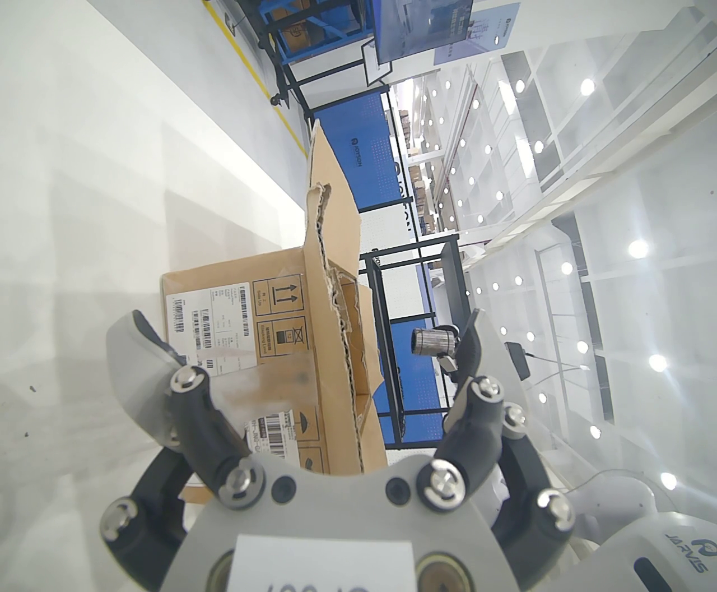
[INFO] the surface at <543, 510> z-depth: 0.2 feet
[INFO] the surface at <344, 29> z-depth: 8.1 feet
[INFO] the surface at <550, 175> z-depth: 13.0 feet
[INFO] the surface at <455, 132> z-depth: 15.4 feet
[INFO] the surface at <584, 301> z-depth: 13.3 feet
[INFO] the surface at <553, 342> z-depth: 15.2 feet
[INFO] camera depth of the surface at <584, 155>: 11.3 feet
